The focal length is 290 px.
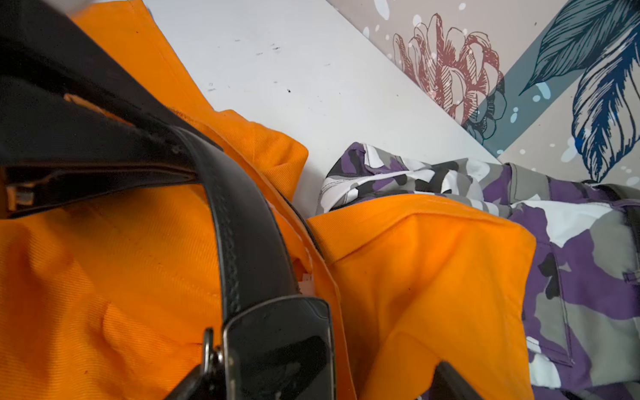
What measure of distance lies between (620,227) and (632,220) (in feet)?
0.038

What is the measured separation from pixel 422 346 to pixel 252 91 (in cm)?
36.4

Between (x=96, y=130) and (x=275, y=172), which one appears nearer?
(x=96, y=130)

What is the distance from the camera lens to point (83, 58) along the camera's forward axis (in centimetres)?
9.0

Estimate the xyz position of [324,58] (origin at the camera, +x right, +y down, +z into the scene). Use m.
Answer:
(0.008, -0.230, 0.517)

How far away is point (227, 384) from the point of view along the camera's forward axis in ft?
0.216

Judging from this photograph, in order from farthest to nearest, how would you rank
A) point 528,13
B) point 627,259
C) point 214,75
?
point 528,13 → point 214,75 → point 627,259

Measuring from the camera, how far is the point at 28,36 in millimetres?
78

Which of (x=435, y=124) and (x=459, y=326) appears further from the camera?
(x=435, y=124)

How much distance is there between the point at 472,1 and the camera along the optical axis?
1.627 ft

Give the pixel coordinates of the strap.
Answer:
(244, 234)

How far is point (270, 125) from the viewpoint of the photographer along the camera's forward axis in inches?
15.40

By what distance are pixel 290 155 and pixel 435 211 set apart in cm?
14.6

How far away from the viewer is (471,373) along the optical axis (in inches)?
7.67

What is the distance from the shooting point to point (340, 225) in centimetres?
26.1

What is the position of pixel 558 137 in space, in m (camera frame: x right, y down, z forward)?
(0.395, -0.096, 0.476)

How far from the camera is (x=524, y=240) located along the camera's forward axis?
0.276m

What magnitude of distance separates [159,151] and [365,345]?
0.192 metres
